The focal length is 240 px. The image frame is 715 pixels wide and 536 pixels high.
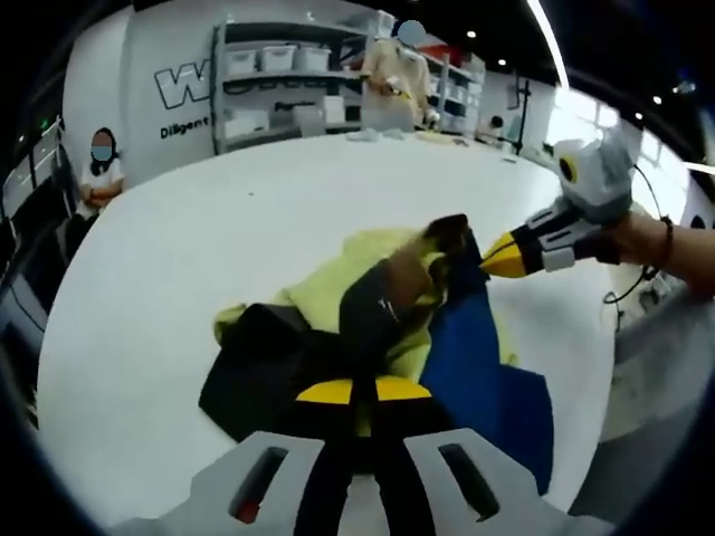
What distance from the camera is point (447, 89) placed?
2.840 m

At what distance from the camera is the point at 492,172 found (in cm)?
69.8

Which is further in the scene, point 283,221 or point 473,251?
point 283,221

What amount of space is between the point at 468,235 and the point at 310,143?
2.820ft

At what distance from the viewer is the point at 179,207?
36.4 cm

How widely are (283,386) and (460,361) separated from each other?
0.111m

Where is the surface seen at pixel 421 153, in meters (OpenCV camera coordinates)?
(0.216, -0.420, 0.782)

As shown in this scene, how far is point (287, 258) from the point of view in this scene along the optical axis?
25.0cm

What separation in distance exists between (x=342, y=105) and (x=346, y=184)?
2.228 meters

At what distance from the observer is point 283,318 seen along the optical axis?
13.3 centimetres

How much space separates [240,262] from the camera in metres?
0.240

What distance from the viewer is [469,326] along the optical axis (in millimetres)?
170

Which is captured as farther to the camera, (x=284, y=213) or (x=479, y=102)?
(x=479, y=102)

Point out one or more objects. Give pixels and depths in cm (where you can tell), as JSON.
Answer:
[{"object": "white tabletop", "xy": [201, 246], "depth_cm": 26.2}, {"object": "garment", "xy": [391, 324]}]

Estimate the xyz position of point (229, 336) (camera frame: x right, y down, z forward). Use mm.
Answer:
(-84, 43, 129)

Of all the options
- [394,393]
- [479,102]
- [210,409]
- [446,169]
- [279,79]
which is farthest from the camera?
[479,102]

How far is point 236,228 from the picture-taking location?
11.79 inches

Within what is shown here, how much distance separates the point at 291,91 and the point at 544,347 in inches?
116.93
